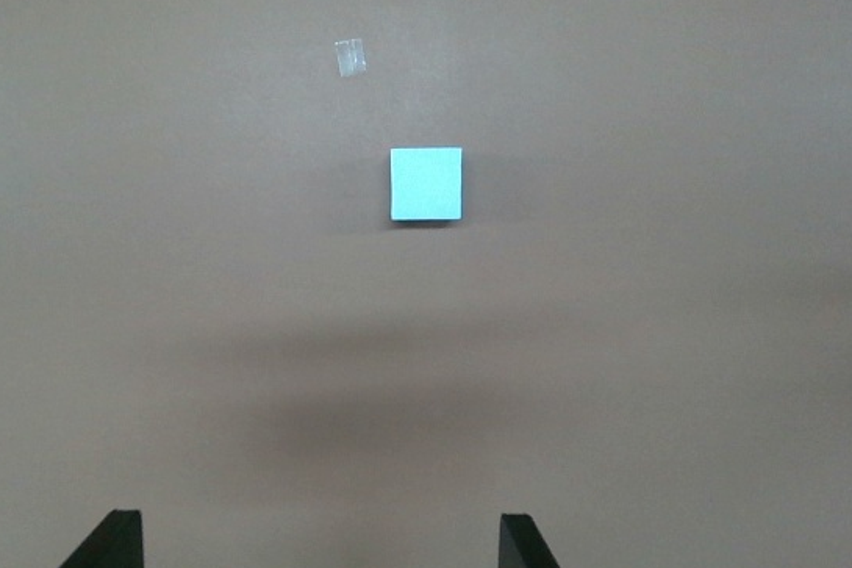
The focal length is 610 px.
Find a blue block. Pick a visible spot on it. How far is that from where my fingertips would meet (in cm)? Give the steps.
Where the fingertips would meet: pixel (323, 525), depth ≈ 16.4 cm
Blue block: pixel (424, 172), depth ≈ 52.5 cm
Ahead = object depth − fingertip depth = 52.5 − 16.4 = 36.1 cm
Right of the fingertips ≈ 6.5 cm
Down from the fingertips ≈ -16.9 cm
Total distance = √(ahead² + right² + down²) = √(36.1² + 6.5² + (-16.9)²) = 40.4 cm
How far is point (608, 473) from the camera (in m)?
0.61
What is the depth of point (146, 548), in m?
0.64
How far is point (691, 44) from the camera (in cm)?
53.1
